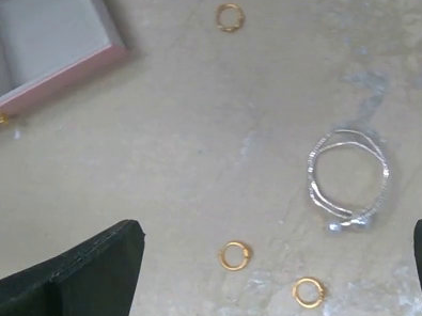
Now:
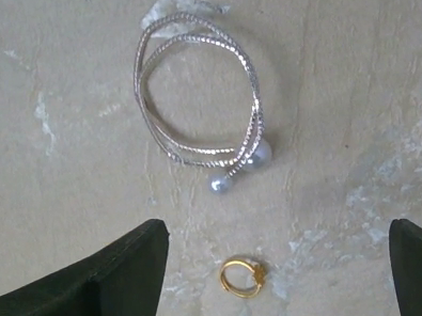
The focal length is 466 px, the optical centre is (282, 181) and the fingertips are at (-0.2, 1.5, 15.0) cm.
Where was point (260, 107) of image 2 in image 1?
[377, 197]
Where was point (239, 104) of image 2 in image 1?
[363, 190]
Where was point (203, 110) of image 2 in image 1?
[341, 184]
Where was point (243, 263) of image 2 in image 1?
[316, 282]
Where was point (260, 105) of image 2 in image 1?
[379, 195]
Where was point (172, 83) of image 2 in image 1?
[332, 163]
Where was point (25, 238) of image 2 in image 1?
[182, 207]
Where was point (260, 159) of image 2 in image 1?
[360, 225]
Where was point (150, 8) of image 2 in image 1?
[343, 120]
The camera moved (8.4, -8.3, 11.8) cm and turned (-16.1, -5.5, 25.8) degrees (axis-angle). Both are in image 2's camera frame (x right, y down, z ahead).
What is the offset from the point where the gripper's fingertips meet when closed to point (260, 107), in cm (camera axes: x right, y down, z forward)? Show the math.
In image 1: (377, 197)
Lens distortion: small
With the camera's turn undone = (377, 197) rotated by (16.1, 5.5, -25.8) degrees = (396, 10)
Shift in x = 396 − 260 = 136 px
Pixels from centre = 396 − 282 = 114 px
Depth = (focal length × move right − pixels from centre × move ahead) ÷ shift = (466 × 8.4 − 114 × 11.8) ÷ 136 = (3914.4 − 1345.2) ÷ 136 = 2569.2 ÷ 136 = 18.9 cm
Right of the camera = (x − centre x) × depth ÷ focal length = (260 − 282) × 18.9 ÷ 466 = -0.9 cm
Down from the camera = (y − centre y) × depth ÷ focal length = (107 − 181) × 18.9 ÷ 466 = -3.0 cm
Offset = (right, down, depth) − fingertips = (-0.9, -3.0, 18.9) − (-0.2, 1.5, 15.0) = (-0.7, -4.5, 3.9) cm
Between the fingers? no
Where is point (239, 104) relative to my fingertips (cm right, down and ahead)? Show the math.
In image 1: (363, 190)
Lens distortion: small
With the camera's turn undone = (363, 190) rotated by (16.1, 5.5, -25.8) degrees = (379, 9)
Shift in x = 379 − 239 = 140 px
Pixels from centre = 379 − 282 = 97 px
Depth = (focal length × move right − pixels from centre × move ahead) ÷ shift = (466 × 8.4 − 97 × 11.8) ÷ 140 = (3914.4 − 1144.6) ÷ 140 = 2769.8 ÷ 140 = 19.8 cm
Right of the camera = (x − centre x) × depth ÷ focal length = (239 − 282) × 19.8 ÷ 466 = -1.8 cm
Down from the camera = (y − centre y) × depth ÷ focal length = (104 − 181) × 19.8 ÷ 466 = -3.3 cm
Offset = (right, down, depth) − fingertips = (-1.8, -3.3, 19.8) − (-0.2, 1.5, 15.0) = (-1.6, -4.8, 4.8) cm
Between the fingers? no
